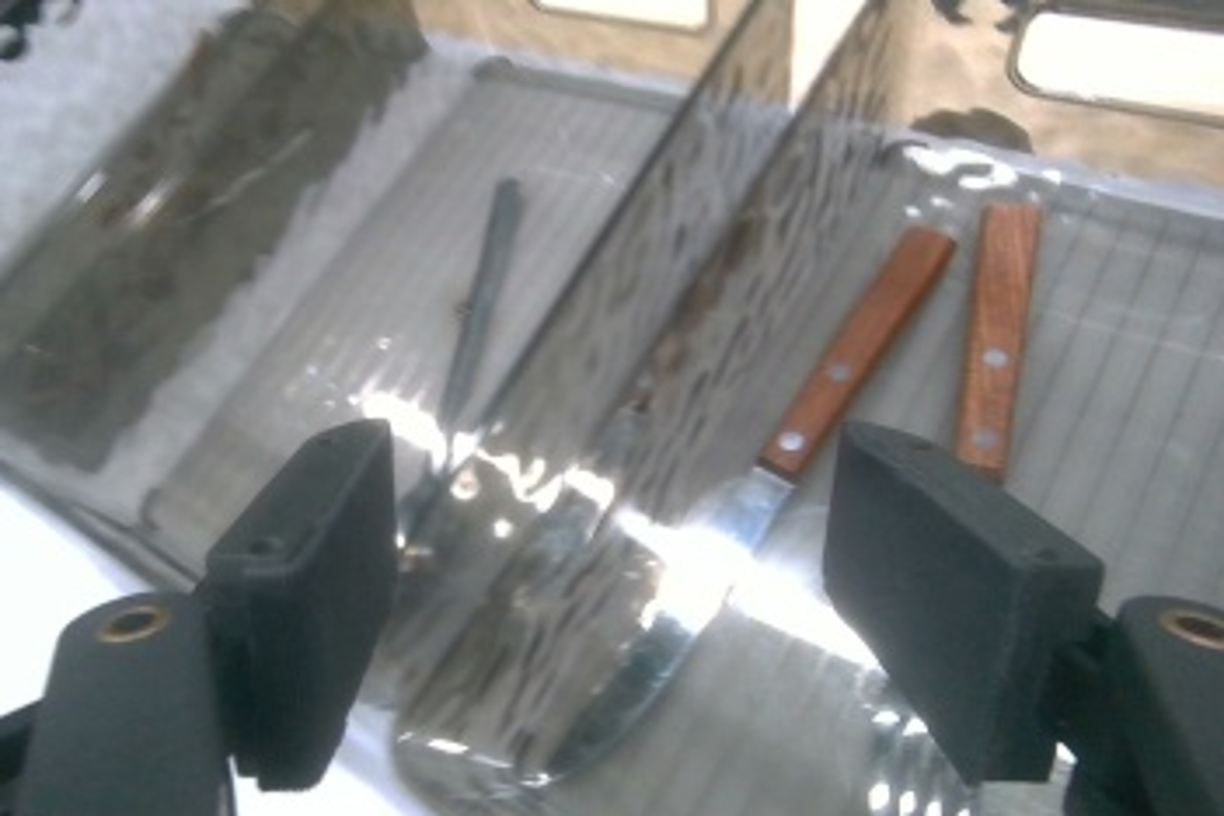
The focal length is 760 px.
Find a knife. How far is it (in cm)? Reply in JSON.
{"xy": [737, 514], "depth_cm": 22.4}
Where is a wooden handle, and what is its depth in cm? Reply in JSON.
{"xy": [915, 263], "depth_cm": 24.6}
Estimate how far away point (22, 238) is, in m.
0.380
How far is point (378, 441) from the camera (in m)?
0.089
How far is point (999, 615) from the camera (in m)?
0.068
